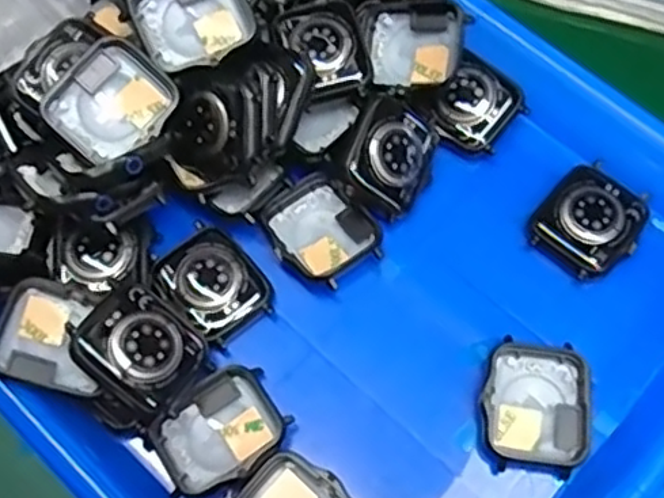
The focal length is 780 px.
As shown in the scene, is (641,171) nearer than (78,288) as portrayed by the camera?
No

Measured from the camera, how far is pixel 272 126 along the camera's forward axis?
0.30 meters

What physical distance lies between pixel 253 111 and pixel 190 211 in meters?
0.05

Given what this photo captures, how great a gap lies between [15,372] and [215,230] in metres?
0.09

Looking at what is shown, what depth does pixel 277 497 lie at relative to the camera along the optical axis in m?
0.28

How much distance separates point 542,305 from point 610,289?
28 millimetres

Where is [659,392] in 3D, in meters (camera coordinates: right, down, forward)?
(0.119, 0.052, 0.281)

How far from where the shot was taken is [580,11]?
0.37 m

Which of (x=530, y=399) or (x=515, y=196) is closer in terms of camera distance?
(x=530, y=399)

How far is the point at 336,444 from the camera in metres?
0.28

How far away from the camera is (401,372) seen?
0.972 feet

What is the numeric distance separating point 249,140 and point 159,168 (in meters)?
0.04

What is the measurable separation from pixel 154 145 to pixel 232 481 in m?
0.12

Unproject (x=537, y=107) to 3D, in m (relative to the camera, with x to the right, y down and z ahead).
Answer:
(0.086, -0.060, 0.328)

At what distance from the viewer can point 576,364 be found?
0.29 metres

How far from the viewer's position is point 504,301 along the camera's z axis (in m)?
0.31

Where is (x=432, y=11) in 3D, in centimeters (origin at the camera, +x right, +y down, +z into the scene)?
(4.1, -9.7, 31.9)

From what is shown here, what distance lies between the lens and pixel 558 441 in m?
0.28

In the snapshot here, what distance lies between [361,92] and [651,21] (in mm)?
152

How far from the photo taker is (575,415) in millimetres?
283
